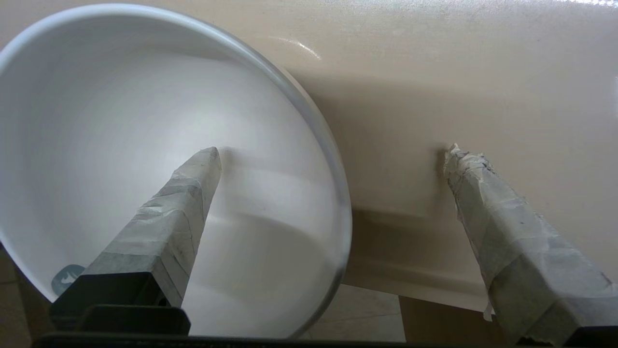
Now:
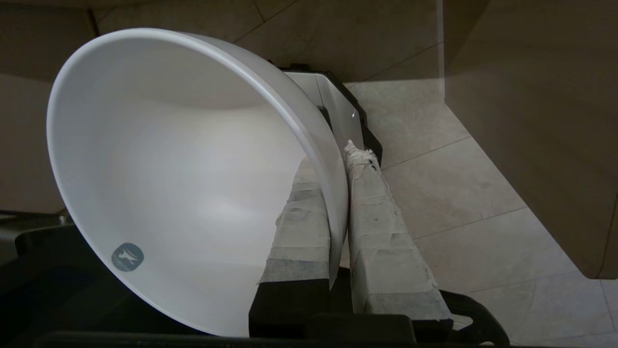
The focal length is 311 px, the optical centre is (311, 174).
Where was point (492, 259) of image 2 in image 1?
out of view
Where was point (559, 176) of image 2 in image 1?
out of view
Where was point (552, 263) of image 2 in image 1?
out of view
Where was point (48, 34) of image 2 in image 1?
out of view
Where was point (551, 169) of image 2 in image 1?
out of view
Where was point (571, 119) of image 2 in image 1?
out of view
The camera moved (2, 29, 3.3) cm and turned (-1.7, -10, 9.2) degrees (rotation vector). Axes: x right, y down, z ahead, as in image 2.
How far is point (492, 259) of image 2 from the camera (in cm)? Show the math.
Same point in image 1: out of view, so can't triangulate
Depth by eye ≈ 124.4 cm
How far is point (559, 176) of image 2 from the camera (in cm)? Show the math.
Same point in image 1: out of view, so can't triangulate
Depth by eye ≈ 31.2 cm
